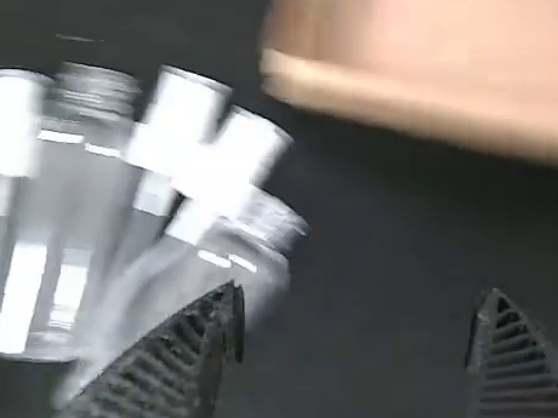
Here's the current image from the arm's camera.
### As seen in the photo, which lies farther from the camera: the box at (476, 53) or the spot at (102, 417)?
The box at (476, 53).

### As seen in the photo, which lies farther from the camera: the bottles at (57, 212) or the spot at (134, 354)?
The bottles at (57, 212).

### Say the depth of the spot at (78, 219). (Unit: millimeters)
229 millimeters.

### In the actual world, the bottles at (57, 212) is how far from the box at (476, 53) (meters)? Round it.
0.18 meters.

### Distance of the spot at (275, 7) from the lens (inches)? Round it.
9 inches.

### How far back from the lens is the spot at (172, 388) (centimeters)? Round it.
10 centimeters.

